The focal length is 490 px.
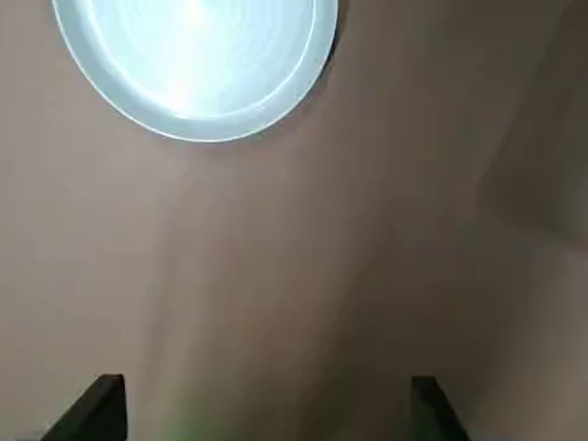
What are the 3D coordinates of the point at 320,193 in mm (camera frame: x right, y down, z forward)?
(21, -22, 392)

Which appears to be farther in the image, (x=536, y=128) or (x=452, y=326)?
(x=452, y=326)

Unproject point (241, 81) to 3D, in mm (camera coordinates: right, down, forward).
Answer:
(-37, -99, 348)

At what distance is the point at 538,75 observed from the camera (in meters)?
0.342

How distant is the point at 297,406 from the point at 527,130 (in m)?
0.351

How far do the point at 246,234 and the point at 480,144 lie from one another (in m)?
0.200

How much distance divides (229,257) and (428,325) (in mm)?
197

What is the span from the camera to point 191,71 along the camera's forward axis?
0.345 m

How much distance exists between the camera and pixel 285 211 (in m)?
0.402

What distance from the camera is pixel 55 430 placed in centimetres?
10.9

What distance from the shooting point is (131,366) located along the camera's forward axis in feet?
1.617

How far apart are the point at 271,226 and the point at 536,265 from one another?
0.232 m

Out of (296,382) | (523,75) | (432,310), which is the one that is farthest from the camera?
(296,382)

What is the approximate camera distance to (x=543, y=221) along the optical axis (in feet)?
1.304

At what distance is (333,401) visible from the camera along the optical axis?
508 mm

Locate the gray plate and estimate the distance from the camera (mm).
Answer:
[195,19], 328 mm

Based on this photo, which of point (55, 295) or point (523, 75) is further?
point (55, 295)

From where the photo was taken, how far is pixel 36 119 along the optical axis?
37.0 cm
